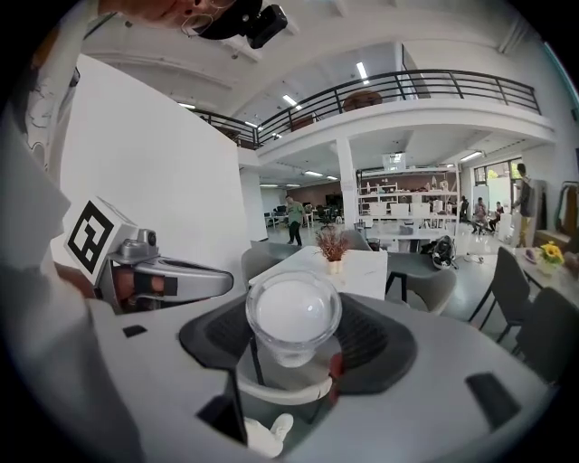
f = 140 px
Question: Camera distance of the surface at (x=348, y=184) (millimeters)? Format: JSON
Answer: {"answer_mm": 2381}

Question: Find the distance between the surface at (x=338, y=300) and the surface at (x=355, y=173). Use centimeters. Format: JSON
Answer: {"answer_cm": 281.4}

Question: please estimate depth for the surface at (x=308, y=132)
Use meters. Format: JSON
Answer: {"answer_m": 2.504}

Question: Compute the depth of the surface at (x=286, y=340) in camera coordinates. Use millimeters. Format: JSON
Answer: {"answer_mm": 69}

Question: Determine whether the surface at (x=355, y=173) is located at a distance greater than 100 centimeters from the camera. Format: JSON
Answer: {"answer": true}

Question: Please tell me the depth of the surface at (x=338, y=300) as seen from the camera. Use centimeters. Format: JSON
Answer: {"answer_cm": 8.1}

